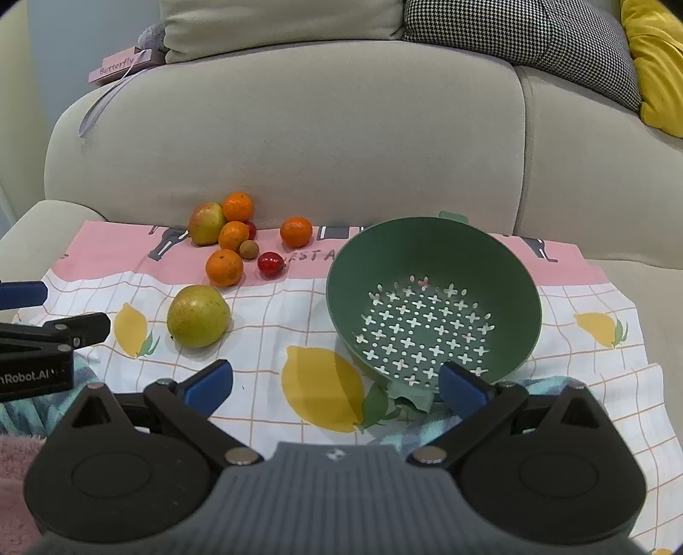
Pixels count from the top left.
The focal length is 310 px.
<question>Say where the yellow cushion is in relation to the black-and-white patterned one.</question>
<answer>The yellow cushion is next to the black-and-white patterned cushion, on its right.</answer>
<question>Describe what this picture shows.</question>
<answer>A robot gripper faces a light-coloured sofa where several pieces of fruit and a green colander sit on a lemon-patterned cloth, with cushions along the top.</answer>
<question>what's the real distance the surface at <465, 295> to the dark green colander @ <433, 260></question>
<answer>53 mm</answer>
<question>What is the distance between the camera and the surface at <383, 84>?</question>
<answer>363 mm</answer>
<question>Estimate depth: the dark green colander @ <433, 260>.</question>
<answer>342 mm</answer>
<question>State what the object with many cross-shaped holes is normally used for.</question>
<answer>It is normally used for rinsing food and draining water from it.</answer>
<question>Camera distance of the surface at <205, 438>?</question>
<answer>62 mm</answer>
